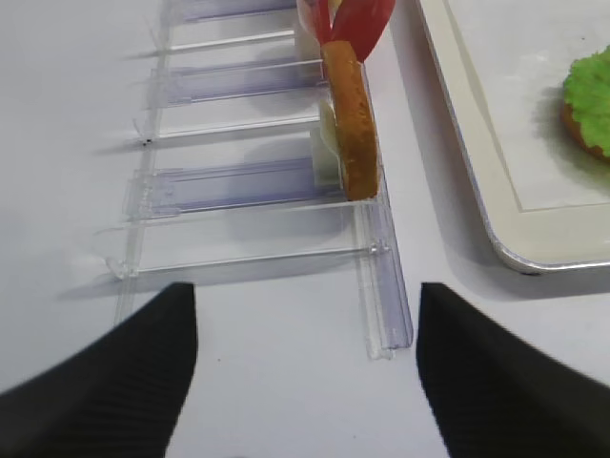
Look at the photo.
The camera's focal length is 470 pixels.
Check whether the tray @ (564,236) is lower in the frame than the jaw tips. No.
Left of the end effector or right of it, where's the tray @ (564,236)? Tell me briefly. Right for the tray @ (564,236).
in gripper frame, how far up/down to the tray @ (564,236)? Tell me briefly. The gripper should go 5.5 cm down.
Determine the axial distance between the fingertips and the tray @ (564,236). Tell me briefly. 16.4 cm or so.
